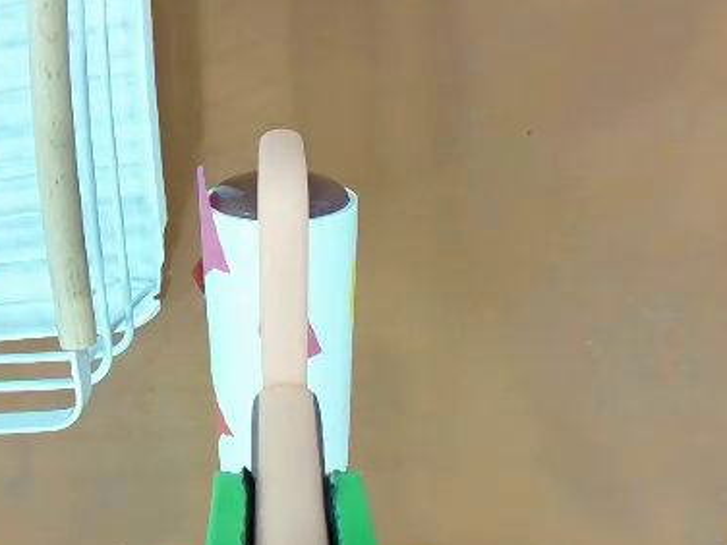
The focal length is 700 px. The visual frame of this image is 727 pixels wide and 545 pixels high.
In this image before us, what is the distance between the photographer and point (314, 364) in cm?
17.2

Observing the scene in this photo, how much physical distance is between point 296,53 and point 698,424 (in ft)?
1.117

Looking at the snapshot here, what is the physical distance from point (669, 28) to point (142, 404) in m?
0.371

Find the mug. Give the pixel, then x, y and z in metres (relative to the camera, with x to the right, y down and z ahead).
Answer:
(329, 325), at (-0.008, 0.013, 0.174)

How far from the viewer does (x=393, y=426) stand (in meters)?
0.398

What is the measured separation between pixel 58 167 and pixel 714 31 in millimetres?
358

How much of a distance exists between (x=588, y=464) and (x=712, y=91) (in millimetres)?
242

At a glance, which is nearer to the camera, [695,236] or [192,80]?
[192,80]

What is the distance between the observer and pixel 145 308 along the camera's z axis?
358mm

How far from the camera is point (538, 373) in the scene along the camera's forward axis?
40.1 centimetres

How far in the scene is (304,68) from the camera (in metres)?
0.347

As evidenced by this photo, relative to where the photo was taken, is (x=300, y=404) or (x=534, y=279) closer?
(x=300, y=404)

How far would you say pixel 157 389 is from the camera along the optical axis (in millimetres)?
378

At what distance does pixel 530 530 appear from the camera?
42.8 cm

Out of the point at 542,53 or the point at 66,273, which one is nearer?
the point at 66,273

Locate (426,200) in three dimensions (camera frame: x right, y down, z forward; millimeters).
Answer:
(33, -38, 369)

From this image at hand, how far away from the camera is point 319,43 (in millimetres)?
344

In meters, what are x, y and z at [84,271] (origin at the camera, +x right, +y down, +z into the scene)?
(-0.090, -0.001, 0.216)
